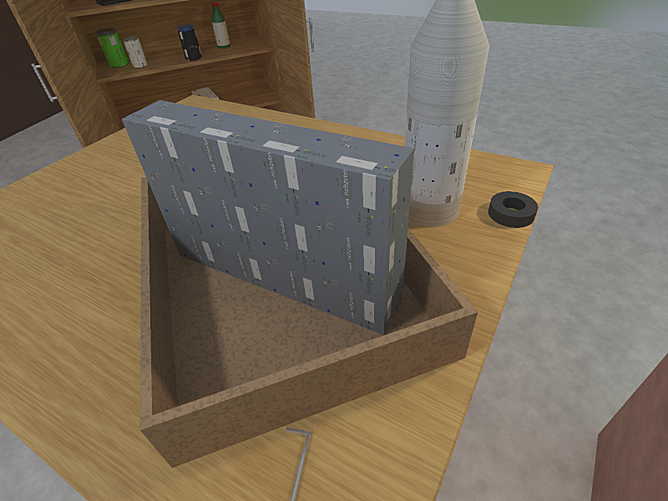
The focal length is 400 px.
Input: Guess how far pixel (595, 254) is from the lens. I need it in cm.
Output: 155.4 cm.
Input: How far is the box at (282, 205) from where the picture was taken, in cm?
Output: 39.4 cm.
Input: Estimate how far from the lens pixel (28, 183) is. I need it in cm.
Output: 75.3 cm.
